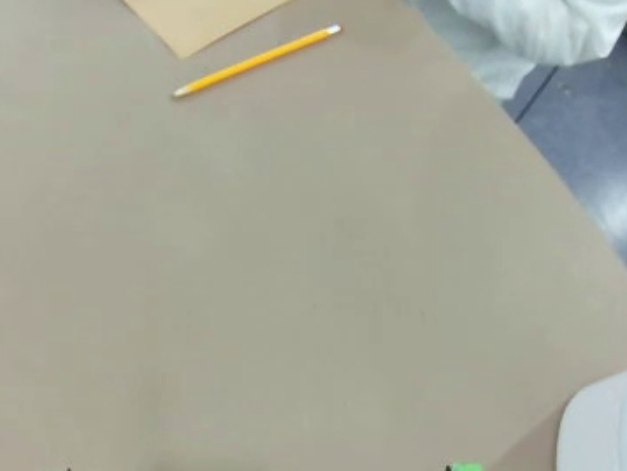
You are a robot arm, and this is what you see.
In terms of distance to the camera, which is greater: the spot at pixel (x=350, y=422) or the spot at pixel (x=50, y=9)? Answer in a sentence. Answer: Of the spot at pixel (x=350, y=422) and the spot at pixel (x=50, y=9), the one with the larger depth is the spot at pixel (x=50, y=9).
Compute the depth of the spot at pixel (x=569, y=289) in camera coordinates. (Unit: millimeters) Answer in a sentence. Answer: Relative to the camera, the spot at pixel (x=569, y=289) sits at a depth of 544 millimetres.
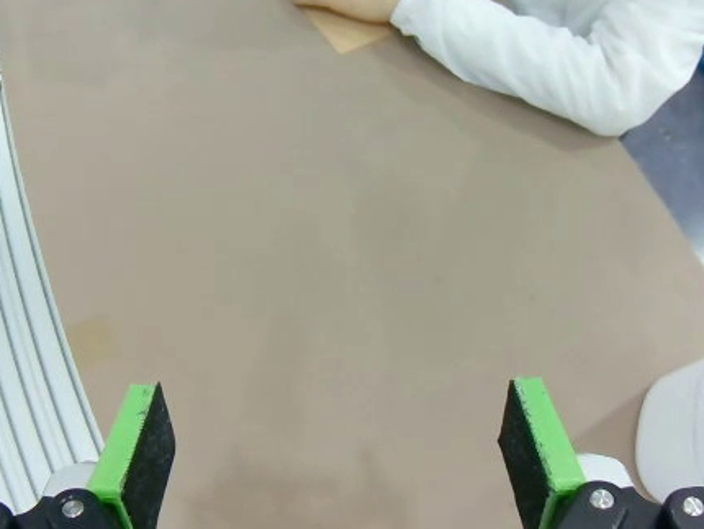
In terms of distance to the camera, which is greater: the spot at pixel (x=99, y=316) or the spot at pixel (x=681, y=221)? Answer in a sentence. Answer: Of the spot at pixel (x=99, y=316) and the spot at pixel (x=681, y=221), the one with the larger depth is the spot at pixel (x=681, y=221).
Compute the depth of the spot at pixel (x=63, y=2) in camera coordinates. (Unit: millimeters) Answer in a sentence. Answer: Relative to the camera, the spot at pixel (x=63, y=2) sits at a depth of 608 millimetres.
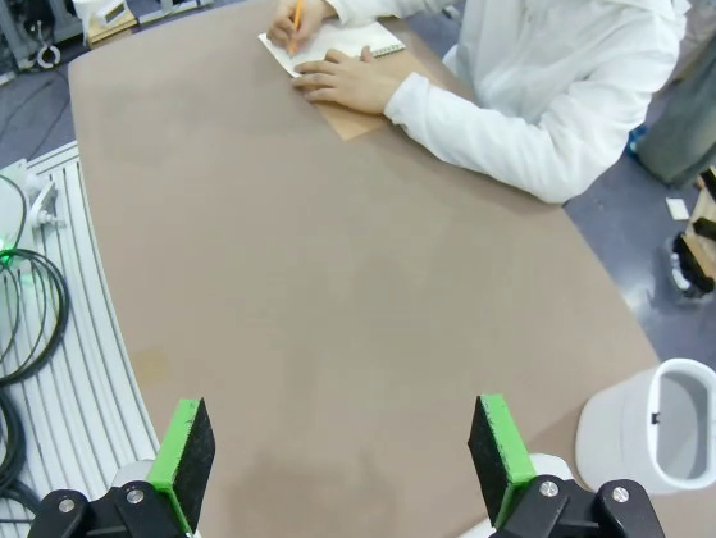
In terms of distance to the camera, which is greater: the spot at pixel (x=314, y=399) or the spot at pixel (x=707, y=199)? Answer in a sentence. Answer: Of the spot at pixel (x=314, y=399) and the spot at pixel (x=707, y=199), the one with the larger depth is the spot at pixel (x=707, y=199).
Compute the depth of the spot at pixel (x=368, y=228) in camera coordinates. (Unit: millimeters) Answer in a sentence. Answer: Relative to the camera, the spot at pixel (x=368, y=228) sits at a depth of 568 millimetres.
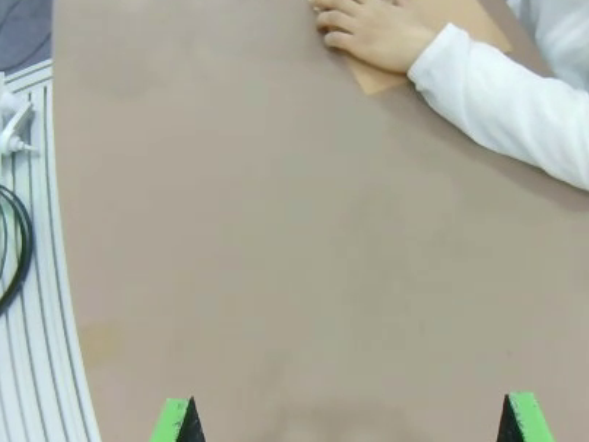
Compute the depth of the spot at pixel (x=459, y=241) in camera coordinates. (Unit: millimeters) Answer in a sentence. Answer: Relative to the camera, the spot at pixel (x=459, y=241) sits at a depth of 505 millimetres.
